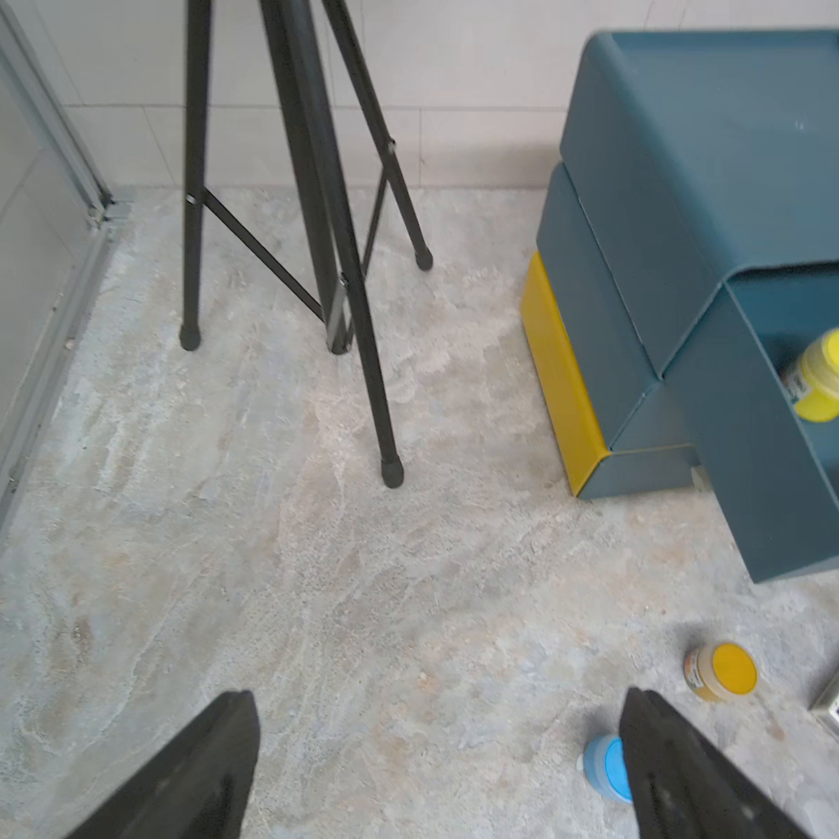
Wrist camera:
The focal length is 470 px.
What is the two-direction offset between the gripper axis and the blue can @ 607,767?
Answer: To center the blue can @ 607,767 on the tool axis, the gripper moves 9.7 cm to the right and 19.5 cm down.
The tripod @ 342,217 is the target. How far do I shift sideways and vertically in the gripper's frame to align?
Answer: To center the tripod @ 342,217 on the tool axis, the gripper moves 5.4 cm to the left and 7.3 cm up.
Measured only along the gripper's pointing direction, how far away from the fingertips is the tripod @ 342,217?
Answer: Approx. 21.8 cm.
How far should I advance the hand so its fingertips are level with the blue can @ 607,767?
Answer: 10.1 cm forward.
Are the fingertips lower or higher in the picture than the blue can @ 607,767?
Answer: In the picture, the fingertips appear higher than the blue can @ 607,767.
